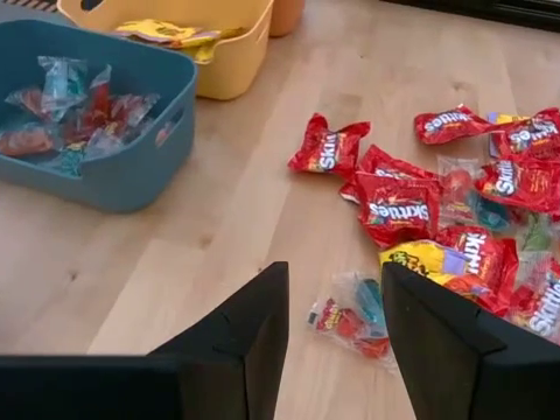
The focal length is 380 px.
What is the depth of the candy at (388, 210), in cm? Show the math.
True size ≈ 6.7 cm
Endpoints: (360, 210), (437, 212)
Size in pixels = √((437 − 360)² + (212 − 210)²) = 77 px
Depth = focal length × true size / size in pixels = 380 × 6.7 / 77 = 33.1 cm
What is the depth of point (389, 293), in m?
0.105
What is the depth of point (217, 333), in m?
0.065
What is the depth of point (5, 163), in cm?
28.7
